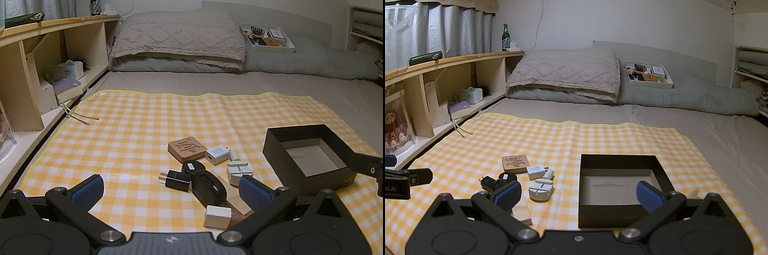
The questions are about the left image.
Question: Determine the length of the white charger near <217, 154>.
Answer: About 5.5 cm.

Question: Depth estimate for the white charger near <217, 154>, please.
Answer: About 44.8 cm.

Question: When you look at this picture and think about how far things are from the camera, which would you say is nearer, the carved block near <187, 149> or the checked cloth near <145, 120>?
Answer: The carved block.

